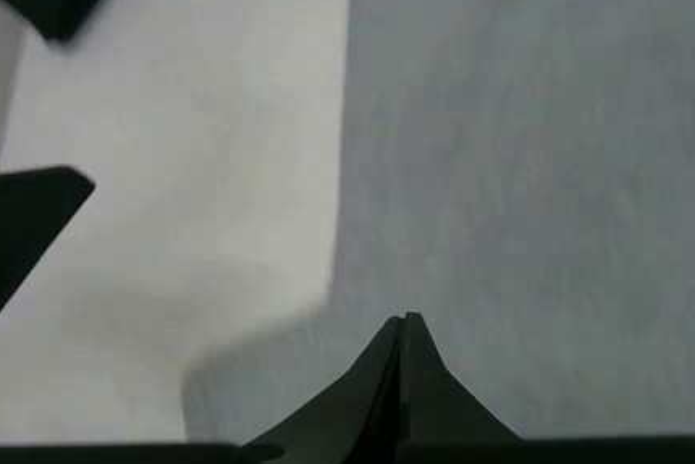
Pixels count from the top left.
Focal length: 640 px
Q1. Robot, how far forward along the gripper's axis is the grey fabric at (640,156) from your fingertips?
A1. 12.0 centimeters.

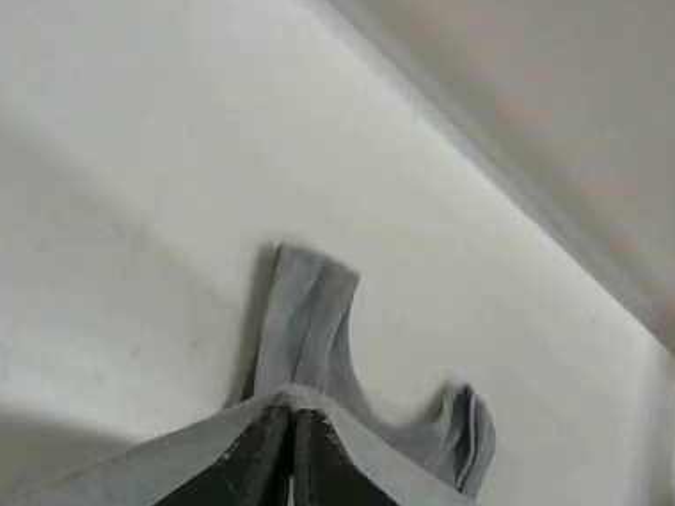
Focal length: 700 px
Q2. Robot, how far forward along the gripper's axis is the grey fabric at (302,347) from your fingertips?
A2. 15.9 centimeters.

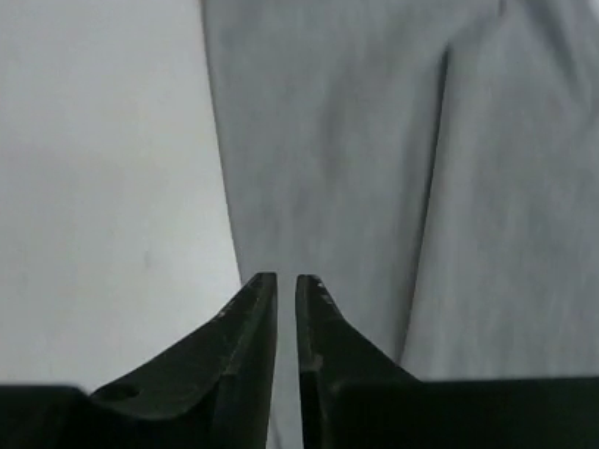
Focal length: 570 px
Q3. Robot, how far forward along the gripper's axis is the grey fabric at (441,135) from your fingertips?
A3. 17.8 centimeters.

